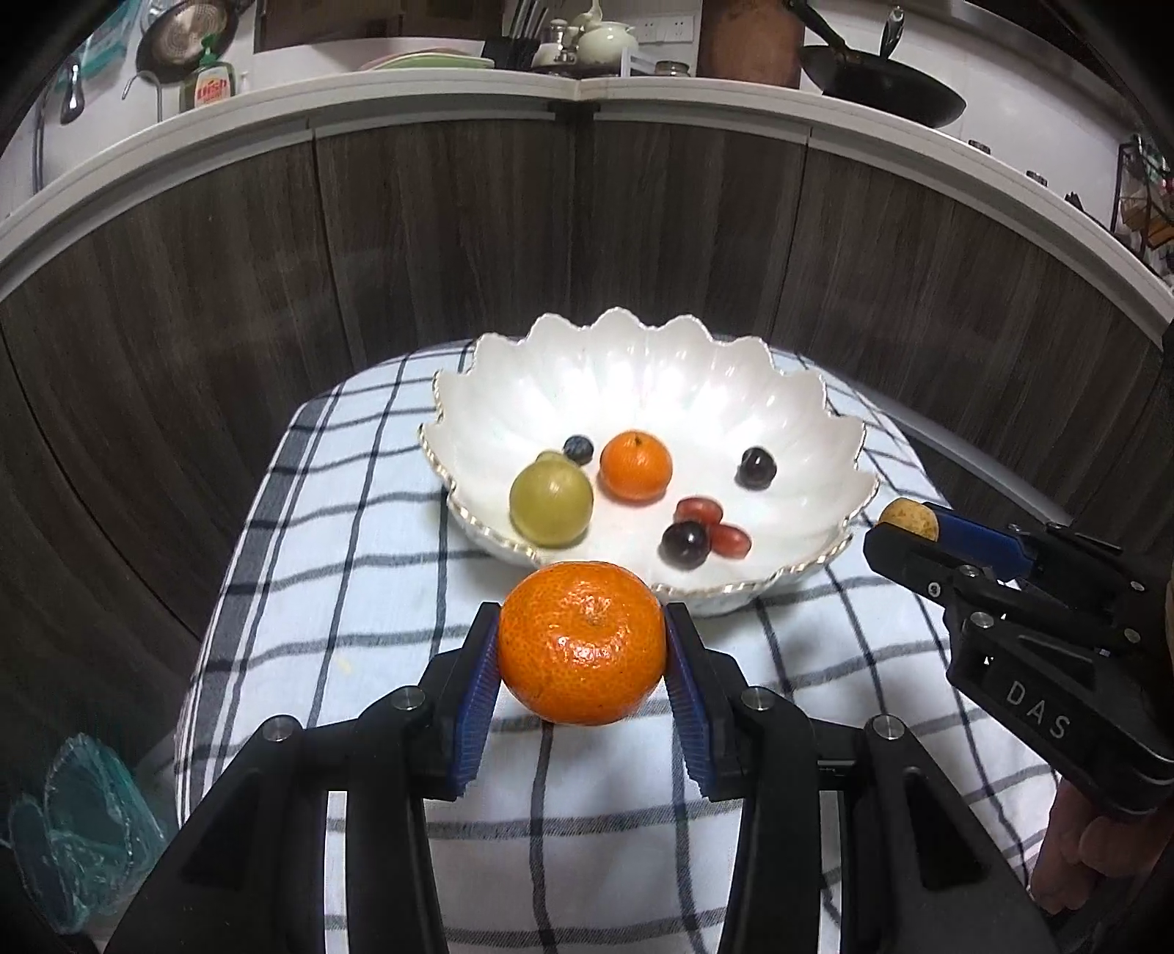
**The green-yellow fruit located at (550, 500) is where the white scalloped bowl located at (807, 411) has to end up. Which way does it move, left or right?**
Left.

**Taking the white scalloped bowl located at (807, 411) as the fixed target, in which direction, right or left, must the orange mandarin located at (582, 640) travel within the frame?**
Right.

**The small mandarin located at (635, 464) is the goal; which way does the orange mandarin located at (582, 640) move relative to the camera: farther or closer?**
Farther.

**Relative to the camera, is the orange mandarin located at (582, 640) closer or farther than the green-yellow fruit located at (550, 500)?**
Closer.

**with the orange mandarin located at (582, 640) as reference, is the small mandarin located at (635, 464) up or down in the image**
Up.

